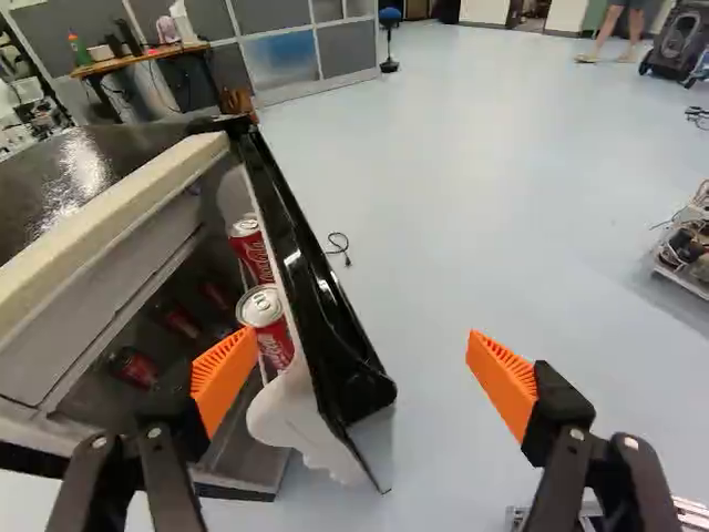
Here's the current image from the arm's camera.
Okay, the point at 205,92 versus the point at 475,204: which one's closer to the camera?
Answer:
The point at 475,204, I think.
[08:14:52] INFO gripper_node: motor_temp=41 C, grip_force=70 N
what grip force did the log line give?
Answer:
the log gives a grip force of 70 N.
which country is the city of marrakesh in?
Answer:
marrakesh is in morocco.
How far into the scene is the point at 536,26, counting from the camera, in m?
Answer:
It's roughly 5.51 meters from the lens.
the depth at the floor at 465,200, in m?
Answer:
Roughly 1.63 meters from the viewpoint.
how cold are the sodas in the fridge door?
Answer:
i can't tell their temperature from a photo.
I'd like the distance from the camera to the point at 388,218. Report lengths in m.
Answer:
Looks like 1.55 meters.
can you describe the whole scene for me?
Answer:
a gripper with two orange ribbed fingertips is reaching down near an open mini fridge with red soda cans in its door and more cans inside. the room around it has a pale, shiny floor, with a wooden table against some grey panels at the back. someone's bare legs are visible at the top right, near some equipment.
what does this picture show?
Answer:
it shows a gripper with orange fingertips in front of an open mini fridge stocked with red soda cans, in a workshop-like room.
